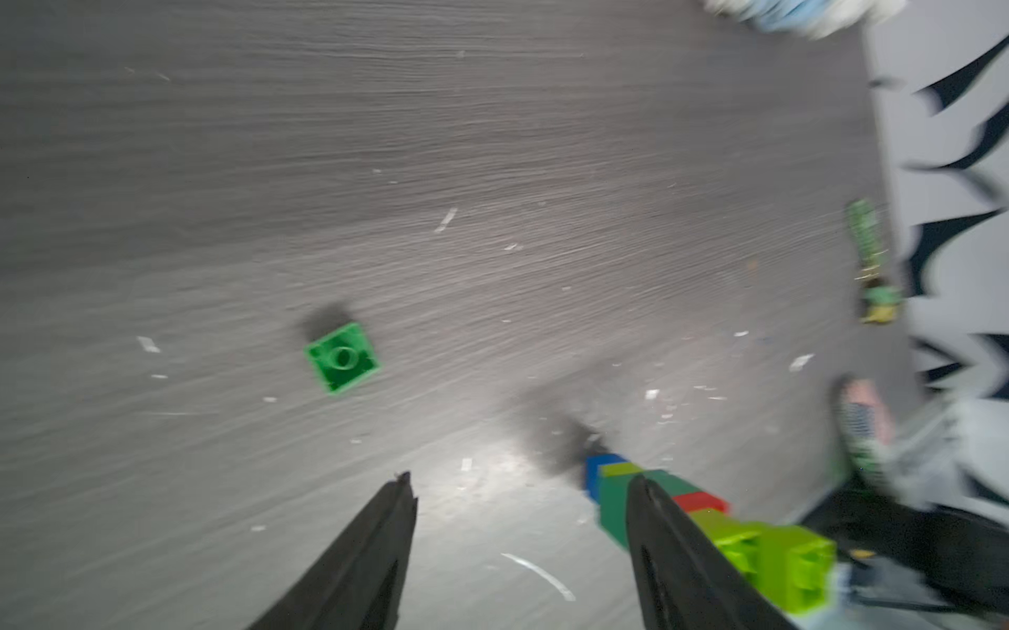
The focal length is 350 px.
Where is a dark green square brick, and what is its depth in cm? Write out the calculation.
Position in the image: (341, 355)
Endpoints: (329, 334), (357, 381)
Size in the image = sqrt((357 - 329)^2 + (381 - 334)^2) = 55 px
Actual size: about 3.3 cm
Distance = focal length * actual size / size in the image = 350 * 3.3 / 55 = 21.0 cm
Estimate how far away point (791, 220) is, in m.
0.428
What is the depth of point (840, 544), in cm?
41.9
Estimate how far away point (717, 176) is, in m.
0.381
